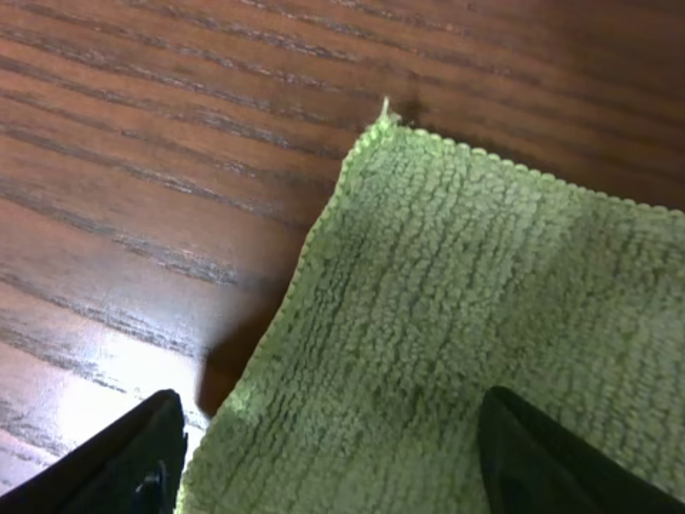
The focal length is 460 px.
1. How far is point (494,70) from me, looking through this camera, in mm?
Around 97 mm.
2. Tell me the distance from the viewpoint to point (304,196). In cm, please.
9.9 cm from the camera.
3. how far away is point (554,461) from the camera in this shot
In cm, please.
Depth: 6.7 cm.
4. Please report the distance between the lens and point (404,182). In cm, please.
Maybe 9.7 cm.
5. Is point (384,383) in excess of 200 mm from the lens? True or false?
False
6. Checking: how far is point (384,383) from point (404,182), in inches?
I'd say 1.7 in.
